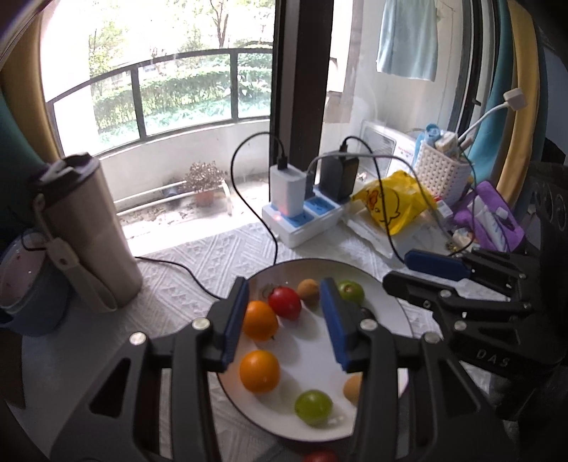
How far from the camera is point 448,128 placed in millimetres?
665

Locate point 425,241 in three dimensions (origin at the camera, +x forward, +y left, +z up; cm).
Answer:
(29.0, -22.7, -1.9)

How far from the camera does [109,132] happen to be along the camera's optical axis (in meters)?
1.104

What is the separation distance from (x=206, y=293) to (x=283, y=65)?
1.103 feet

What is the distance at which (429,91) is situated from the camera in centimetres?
98.5

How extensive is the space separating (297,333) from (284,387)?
2.18 inches

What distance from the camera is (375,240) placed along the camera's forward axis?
0.272 meters

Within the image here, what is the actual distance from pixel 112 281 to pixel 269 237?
20.4cm

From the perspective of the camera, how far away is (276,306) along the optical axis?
0.186 m

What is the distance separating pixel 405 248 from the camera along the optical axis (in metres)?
0.277

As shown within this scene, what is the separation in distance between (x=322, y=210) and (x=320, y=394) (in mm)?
228

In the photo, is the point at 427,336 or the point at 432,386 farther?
the point at 427,336

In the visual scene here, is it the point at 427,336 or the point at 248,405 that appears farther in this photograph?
the point at 248,405

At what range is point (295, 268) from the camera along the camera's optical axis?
0.730 feet

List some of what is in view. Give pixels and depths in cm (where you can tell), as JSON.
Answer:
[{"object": "beige tumbler", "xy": [85, 231]}, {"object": "white power strip", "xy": [302, 217], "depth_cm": 28.5}, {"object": "white plate", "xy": [312, 355], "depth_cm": 17.1}]

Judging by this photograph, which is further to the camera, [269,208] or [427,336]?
[269,208]

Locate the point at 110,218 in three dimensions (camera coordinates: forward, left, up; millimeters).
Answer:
(155, 160, 11)

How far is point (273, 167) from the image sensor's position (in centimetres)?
27.3
